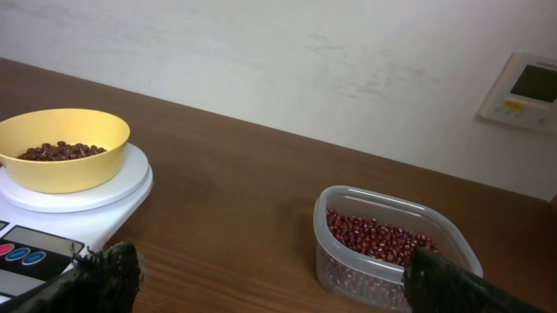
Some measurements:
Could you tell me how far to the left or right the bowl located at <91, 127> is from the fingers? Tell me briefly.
Estimate: 22.8 cm left.
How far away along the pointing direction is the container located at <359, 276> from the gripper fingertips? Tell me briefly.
12.1 cm forward.
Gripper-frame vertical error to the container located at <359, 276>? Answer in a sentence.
Move 14.1 cm down.
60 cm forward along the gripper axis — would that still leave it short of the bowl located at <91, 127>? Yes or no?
no
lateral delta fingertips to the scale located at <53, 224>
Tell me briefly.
About 21.1 cm left, I think.
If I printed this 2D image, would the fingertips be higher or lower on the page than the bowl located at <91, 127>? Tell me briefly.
In the 2D image, the fingertips appear lower than the bowl located at <91, 127>.
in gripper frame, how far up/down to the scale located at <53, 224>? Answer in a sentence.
Move the gripper 9.8 cm down.
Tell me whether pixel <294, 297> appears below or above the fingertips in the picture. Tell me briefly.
Pixel <294, 297> appears below the fingertips in the picture.
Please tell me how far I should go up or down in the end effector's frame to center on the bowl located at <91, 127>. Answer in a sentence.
It's 4.0 cm down.
